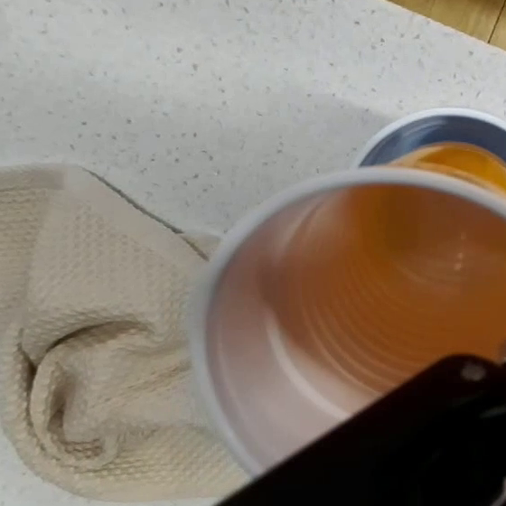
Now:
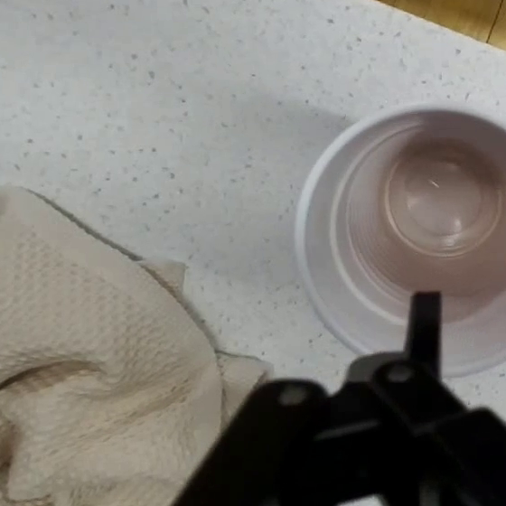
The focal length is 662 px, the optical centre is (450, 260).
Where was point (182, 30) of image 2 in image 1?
[224, 27]
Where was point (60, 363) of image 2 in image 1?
[111, 323]
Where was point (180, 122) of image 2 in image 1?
[219, 110]
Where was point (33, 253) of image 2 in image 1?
[89, 225]
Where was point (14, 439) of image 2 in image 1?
[68, 388]
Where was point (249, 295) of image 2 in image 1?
hidden
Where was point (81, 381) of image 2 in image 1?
[131, 339]
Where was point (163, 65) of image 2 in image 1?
[205, 58]
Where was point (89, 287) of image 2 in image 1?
[138, 256]
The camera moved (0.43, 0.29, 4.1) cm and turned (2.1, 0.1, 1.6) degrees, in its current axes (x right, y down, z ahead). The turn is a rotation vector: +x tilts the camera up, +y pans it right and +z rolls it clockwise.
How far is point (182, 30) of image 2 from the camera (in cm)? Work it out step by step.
In image 1: (224, 27)
Lens distortion: small
Corrected for the turn = (224, 27) rotated by (-2.1, -0.1, -1.6) degrees = (219, 60)
Shift in x = 219 - 182 = 37 px
Pixels from centre = 219 - 450 = -231 px
Depth = (focal length · move right - pixels from centre · move ahead) / shift = (662 · 0.43 - (-231) · 4.1) / 37 = (284.66 - (-947.1)) / 37 = 1231.76 / 37 = 33.3 cm
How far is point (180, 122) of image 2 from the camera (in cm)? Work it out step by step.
In image 1: (219, 110)
Lens distortion: small
Corrected for the turn = (219, 110) rotated by (-2.1, -0.1, -1.6) degrees = (216, 142)
Shift in x = 216 - 180 = 36 px
Pixels from centre = 216 - 450 = -234 px
Depth = (focal length · move right - pixels from centre · move ahead) / shift = (662 · 0.43 - (-234) · 4.1) / 36 = (284.66 - (-959.4)) / 36 = 1244.06 / 36 = 34.6 cm
